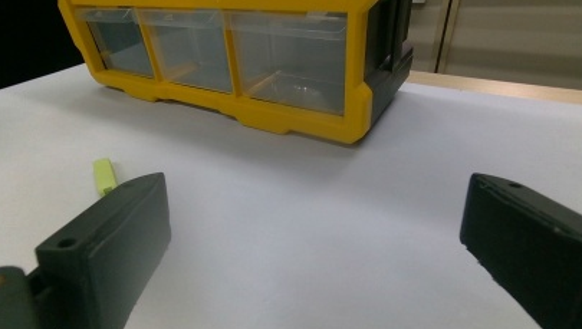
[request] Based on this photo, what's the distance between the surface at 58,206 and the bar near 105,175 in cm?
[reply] 4
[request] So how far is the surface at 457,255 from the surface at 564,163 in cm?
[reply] 14
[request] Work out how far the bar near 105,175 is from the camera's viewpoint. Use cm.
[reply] 24
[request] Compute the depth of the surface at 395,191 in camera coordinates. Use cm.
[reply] 22
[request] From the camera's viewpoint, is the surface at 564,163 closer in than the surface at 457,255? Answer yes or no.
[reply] no
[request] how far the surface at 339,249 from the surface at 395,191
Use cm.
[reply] 7
